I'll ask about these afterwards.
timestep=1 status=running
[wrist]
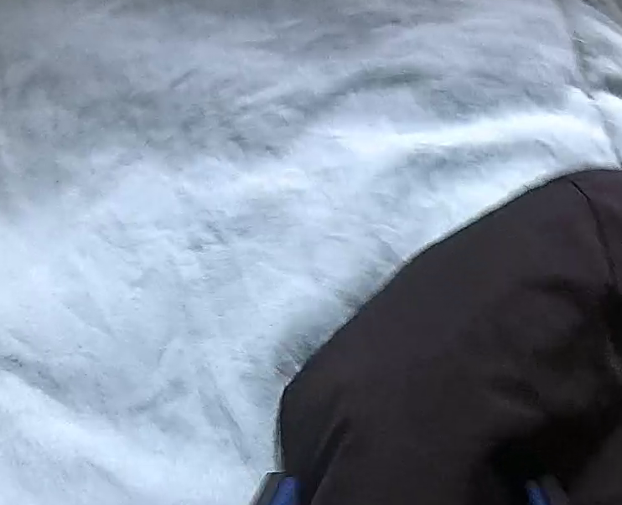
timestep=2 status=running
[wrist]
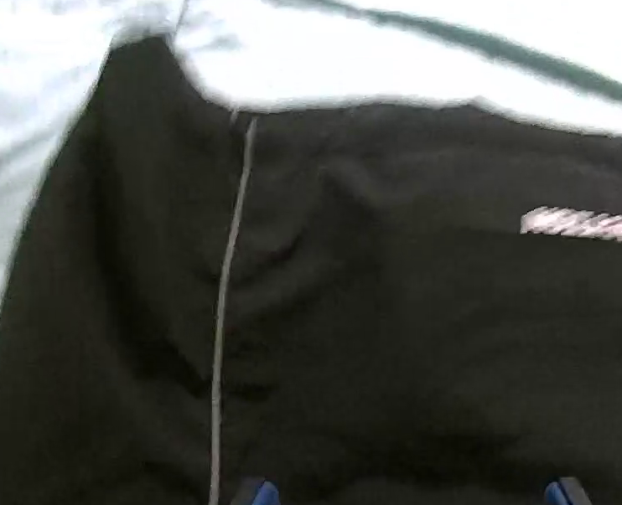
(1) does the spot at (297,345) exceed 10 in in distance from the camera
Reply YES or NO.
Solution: NO
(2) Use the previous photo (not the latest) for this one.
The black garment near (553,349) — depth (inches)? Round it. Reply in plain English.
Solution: From the lens, the black garment near (553,349) is about 4 in away.
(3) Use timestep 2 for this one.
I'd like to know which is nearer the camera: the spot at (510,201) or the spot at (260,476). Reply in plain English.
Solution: Comparing the spot at (510,201) with the spot at (260,476), the nearer to the camera is the spot at (260,476).
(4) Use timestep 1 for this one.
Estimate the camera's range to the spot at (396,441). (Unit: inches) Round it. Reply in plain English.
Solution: The depth of the spot at (396,441) is 4 in.
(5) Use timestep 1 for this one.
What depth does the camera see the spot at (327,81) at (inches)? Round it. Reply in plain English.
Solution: The spot at (327,81) sits 7 in from the camera.
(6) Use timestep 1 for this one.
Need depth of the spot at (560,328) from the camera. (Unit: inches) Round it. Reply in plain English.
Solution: The spot at (560,328) appears at a camera distance of 4 in.
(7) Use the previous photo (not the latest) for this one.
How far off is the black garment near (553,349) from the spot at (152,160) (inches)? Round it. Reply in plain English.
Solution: The estimated distance from the black garment near (553,349) to the spot at (152,160) is 5 in.
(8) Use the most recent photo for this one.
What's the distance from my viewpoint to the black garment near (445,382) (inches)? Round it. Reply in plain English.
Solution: The image puts the black garment near (445,382) at a depth of 6 in.
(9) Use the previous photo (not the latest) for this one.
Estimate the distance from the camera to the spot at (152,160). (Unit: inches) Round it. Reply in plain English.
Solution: The depth of the spot at (152,160) is 6 in.
